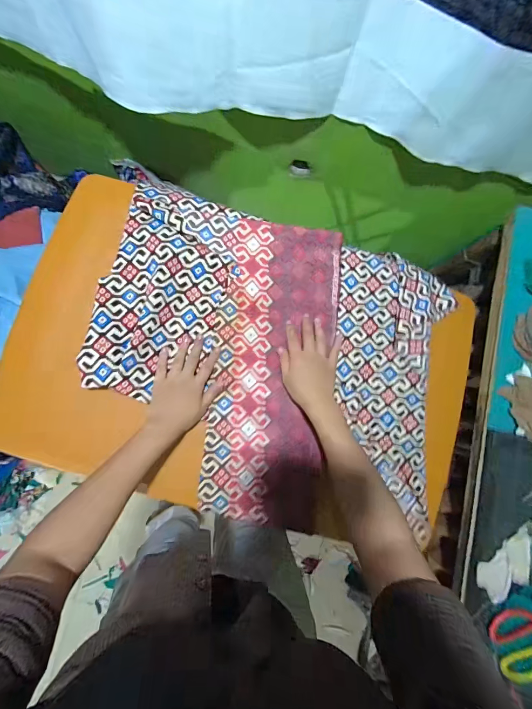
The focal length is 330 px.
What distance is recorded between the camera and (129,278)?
1.714 ft

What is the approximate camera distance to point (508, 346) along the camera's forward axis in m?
0.702

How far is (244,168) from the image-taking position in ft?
2.879

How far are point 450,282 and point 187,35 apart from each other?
2.945 ft

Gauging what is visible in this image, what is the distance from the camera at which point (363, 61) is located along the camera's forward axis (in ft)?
1.918

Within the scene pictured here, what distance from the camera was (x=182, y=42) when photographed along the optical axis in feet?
1.798

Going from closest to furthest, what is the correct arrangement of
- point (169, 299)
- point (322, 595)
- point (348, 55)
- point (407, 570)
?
point (407, 570)
point (169, 299)
point (348, 55)
point (322, 595)

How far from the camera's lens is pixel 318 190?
0.929m

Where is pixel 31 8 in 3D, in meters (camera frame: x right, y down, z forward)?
(-0.404, -0.597, 0.566)

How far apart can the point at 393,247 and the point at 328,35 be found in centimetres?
68.5

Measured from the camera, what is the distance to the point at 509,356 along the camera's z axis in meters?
0.699

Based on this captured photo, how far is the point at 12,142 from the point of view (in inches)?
31.29

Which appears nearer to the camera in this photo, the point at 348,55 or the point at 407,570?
the point at 407,570

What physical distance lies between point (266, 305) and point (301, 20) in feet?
1.501

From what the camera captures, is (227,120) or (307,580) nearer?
(227,120)

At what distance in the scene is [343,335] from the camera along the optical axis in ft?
1.886

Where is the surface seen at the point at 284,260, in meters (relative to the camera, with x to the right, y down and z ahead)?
(0.031, -0.160, 0.562)

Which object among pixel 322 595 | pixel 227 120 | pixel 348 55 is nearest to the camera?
pixel 348 55

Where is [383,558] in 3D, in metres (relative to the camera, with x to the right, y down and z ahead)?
(0.129, 0.224, 0.360)

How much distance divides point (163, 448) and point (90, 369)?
16.2 cm

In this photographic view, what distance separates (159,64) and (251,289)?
17.07 inches

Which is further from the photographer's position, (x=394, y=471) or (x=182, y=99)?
(x=182, y=99)

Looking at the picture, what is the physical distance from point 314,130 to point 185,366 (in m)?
0.669
